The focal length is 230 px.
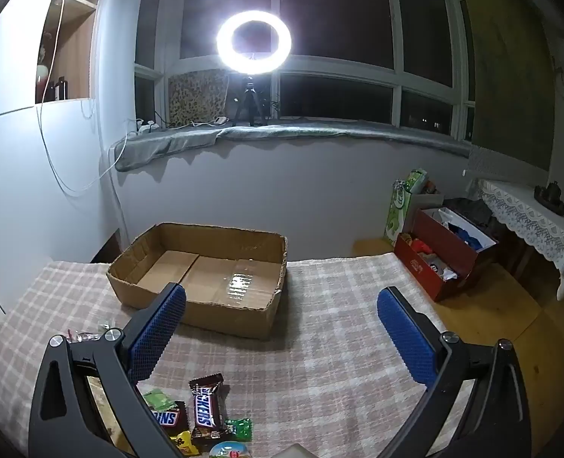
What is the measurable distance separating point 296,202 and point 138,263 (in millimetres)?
577

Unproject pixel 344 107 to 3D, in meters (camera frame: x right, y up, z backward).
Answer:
(0.426, 0.810, -1.372)

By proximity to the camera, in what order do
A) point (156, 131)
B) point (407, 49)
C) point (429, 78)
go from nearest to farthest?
1. point (156, 131)
2. point (407, 49)
3. point (429, 78)

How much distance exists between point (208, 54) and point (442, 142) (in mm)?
1391

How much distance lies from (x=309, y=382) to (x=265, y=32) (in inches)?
37.94

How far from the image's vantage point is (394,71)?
1.241 m

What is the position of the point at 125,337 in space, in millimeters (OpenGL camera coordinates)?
(-55, -39, -62)

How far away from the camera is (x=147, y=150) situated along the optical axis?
2.155 ft

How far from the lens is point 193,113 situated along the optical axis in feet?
3.883

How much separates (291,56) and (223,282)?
142.2cm

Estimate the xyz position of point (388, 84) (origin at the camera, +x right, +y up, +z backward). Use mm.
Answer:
(766, 1019, -1288)

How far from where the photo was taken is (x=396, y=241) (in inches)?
33.68

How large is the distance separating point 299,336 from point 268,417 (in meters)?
0.119

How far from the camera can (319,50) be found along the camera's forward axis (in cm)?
116.6

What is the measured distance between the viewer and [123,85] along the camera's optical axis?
2.166ft

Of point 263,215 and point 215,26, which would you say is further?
point 215,26

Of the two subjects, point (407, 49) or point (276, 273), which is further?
point (407, 49)

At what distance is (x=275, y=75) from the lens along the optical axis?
1.221 meters

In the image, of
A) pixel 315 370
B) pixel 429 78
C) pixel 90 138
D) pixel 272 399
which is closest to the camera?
pixel 272 399

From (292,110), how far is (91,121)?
116.6 cm

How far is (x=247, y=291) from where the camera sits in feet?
1.125

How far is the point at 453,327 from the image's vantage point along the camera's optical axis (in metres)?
0.512

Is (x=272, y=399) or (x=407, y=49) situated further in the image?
(x=407, y=49)
